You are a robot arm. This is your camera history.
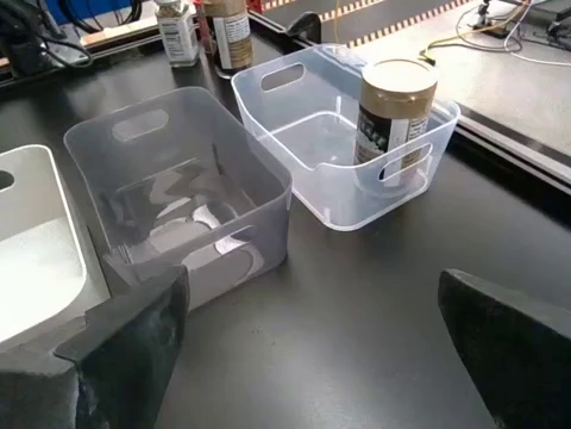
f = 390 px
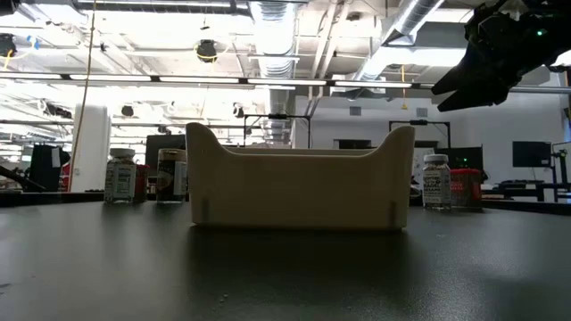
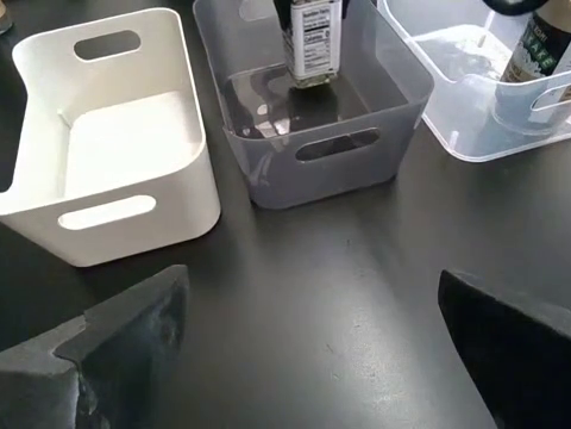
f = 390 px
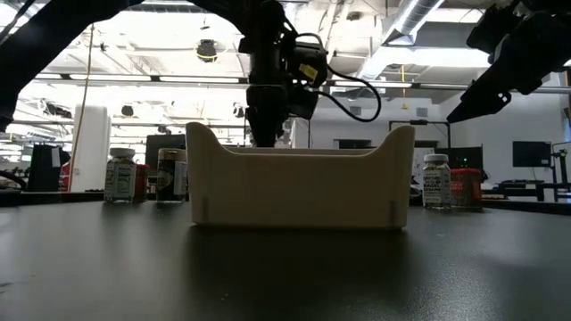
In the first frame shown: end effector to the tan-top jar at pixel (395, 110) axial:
8.5 in
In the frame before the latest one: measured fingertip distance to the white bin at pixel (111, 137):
12.5 in
